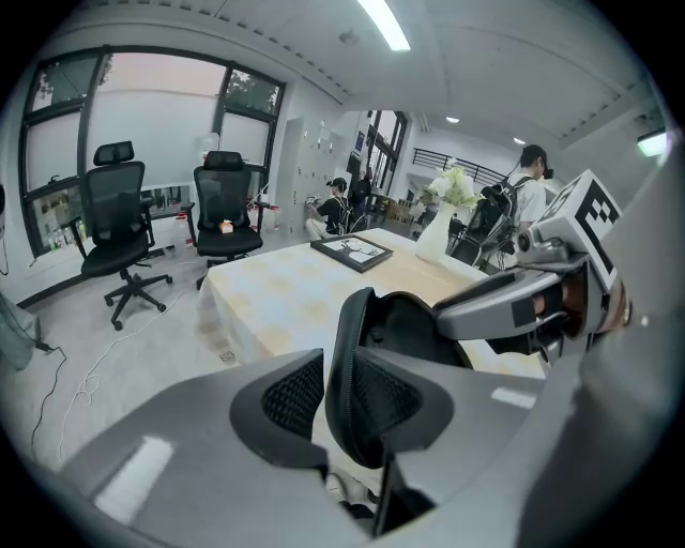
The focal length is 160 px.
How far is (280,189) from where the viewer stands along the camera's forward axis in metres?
2.308

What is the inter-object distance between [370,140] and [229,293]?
5.294 m

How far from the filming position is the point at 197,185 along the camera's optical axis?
3.335 feet

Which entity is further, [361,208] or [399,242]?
[361,208]

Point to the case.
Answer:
[412,332]

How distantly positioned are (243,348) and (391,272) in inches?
12.87

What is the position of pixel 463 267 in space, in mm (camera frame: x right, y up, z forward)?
(551, 16, 600)

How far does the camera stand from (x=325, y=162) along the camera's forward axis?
94.20 inches

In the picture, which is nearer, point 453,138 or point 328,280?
point 328,280

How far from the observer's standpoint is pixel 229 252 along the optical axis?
3.432ft

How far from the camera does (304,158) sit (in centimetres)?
205.9

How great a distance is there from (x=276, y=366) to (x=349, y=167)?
3832 mm

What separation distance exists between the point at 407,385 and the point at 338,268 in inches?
10.85

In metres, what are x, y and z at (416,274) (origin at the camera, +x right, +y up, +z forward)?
(0.207, -0.010, 0.397)

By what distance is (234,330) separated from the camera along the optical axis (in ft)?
0.605

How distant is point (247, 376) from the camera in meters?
0.063

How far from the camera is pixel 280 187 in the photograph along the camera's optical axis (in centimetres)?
229.3

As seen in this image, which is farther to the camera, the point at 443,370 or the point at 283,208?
the point at 283,208
